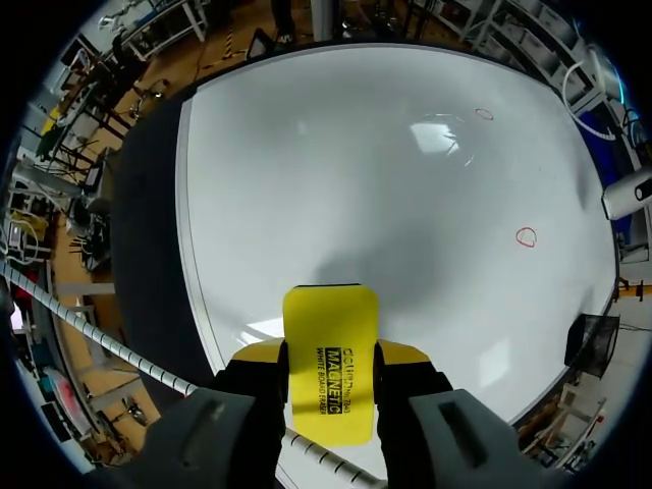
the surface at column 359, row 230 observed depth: 17 cm
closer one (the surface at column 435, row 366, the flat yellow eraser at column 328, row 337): The flat yellow eraser at column 328, row 337
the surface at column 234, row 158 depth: 18 cm
